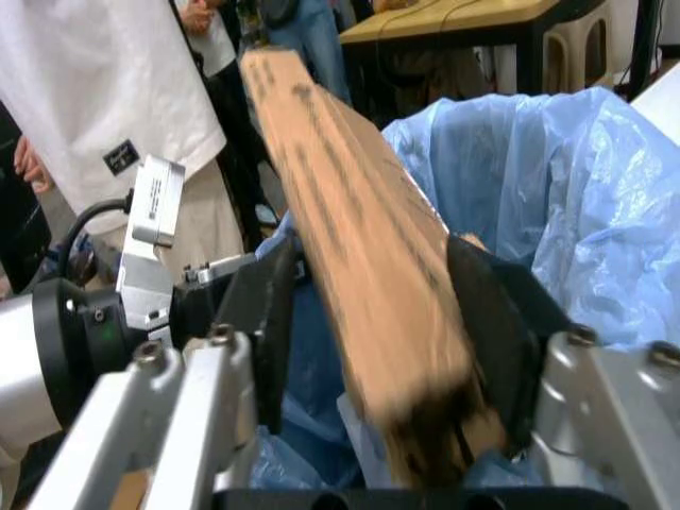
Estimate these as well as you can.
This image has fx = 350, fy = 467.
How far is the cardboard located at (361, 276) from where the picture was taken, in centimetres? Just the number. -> 13.7
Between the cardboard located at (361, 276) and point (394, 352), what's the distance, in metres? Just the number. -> 0.027
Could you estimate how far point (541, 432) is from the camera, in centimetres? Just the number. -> 9.1
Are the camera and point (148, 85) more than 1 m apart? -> No
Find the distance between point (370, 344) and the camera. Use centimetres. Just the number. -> 12.4
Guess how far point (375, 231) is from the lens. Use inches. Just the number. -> 5.8
